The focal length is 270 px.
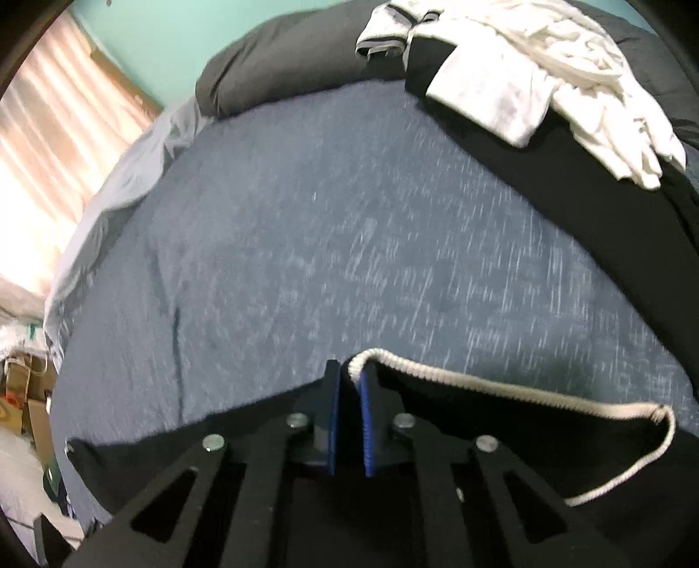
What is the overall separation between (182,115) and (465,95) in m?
1.001

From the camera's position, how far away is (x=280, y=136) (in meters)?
0.365

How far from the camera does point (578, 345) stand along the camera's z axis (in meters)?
0.111

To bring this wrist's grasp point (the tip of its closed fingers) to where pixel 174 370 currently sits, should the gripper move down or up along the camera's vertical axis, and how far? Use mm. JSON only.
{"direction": "down", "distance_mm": 32}

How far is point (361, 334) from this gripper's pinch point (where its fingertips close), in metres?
0.041

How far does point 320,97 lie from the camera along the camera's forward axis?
0.393 meters

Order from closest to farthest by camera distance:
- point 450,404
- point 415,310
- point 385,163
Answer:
point 450,404, point 415,310, point 385,163

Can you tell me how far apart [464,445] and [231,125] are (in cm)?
77.0

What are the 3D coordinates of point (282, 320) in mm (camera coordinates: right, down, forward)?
(-49, 14, 194)

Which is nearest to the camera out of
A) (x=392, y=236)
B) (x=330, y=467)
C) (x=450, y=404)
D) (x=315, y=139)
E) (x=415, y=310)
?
(x=330, y=467)

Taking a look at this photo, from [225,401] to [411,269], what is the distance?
168 millimetres

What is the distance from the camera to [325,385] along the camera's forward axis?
10.3cm

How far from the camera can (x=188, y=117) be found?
0.678 m

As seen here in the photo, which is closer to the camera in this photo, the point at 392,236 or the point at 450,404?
the point at 450,404

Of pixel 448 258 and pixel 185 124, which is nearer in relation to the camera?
pixel 448 258

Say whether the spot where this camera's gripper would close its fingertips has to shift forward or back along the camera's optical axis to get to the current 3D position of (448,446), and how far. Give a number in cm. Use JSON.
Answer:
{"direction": "back", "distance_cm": 6.1}

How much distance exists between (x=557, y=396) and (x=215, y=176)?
527mm

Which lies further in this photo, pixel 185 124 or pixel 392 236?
pixel 185 124

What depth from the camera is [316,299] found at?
191 millimetres

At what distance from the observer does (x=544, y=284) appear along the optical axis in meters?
0.135

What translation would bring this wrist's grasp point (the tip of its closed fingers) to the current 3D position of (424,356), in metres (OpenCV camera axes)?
(0.042, -0.005, 0.017)

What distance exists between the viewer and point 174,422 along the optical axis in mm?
190

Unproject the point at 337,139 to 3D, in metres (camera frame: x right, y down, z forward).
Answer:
(-0.015, -0.201, 0.292)

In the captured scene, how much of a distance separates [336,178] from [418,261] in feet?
0.446

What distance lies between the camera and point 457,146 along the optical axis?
0.213m

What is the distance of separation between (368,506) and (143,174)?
103.5cm

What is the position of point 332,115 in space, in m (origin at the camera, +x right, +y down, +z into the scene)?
(-0.024, -0.280, 0.335)
